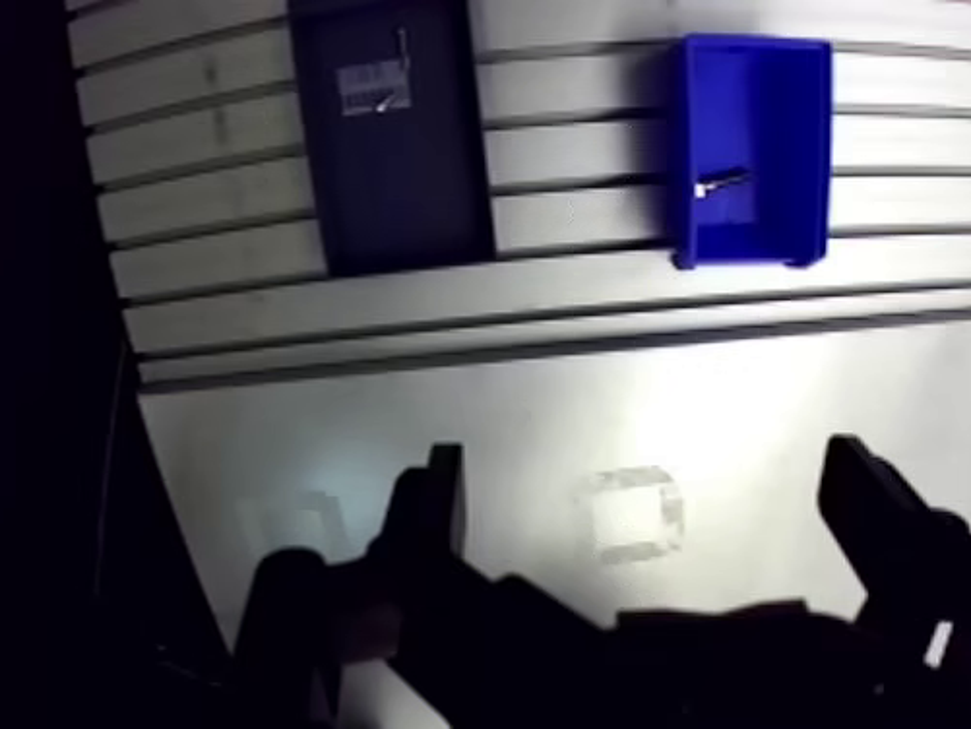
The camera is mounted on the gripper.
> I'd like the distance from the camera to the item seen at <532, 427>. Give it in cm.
Somewhere near 60.0 centimetres.
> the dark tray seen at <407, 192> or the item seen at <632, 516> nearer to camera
It's the dark tray.
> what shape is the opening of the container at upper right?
It's a rectangle, taller than it is wide in the view.
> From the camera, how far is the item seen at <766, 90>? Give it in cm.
It's about 50.6 centimetres away.
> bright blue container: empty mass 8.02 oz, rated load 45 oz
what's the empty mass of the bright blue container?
8.02 oz
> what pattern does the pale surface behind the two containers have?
It has dark parallel grooves running across it, roughly side to side.
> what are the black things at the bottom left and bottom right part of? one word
Gripper
